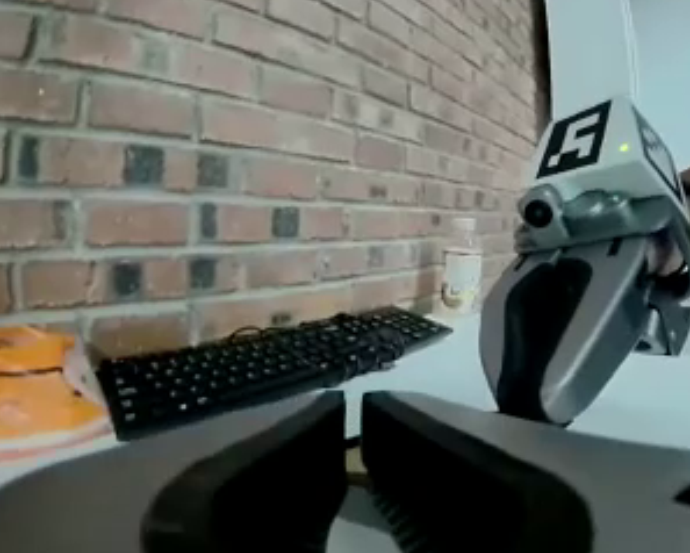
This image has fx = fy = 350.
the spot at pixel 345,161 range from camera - 507mm
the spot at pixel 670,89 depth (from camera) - 1380mm
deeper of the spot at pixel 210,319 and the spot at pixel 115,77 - the spot at pixel 210,319
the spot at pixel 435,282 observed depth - 726mm
